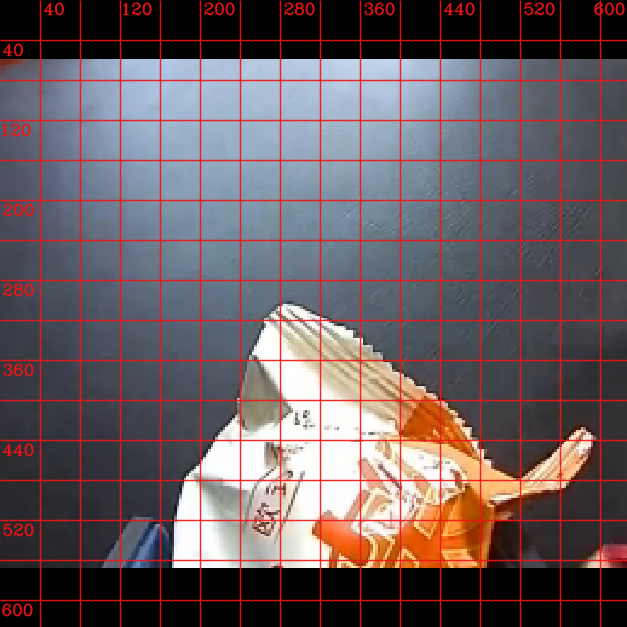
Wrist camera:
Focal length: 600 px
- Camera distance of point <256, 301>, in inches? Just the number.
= 7.4
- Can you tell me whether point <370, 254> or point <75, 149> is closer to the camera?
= point <370, 254>
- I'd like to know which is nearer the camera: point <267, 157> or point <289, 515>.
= point <289, 515>
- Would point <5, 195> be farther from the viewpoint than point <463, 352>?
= yep
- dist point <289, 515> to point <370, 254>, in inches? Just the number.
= 4.6
